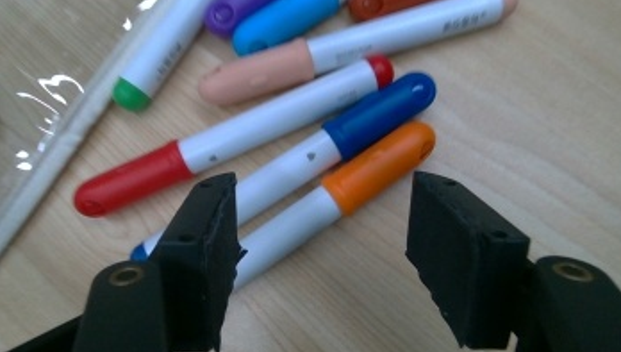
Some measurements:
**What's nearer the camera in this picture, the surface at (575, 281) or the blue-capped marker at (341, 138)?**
The surface at (575, 281), by the look of it.

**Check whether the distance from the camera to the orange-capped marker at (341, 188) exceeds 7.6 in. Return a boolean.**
false

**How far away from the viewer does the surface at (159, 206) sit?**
It's 0.157 m away.

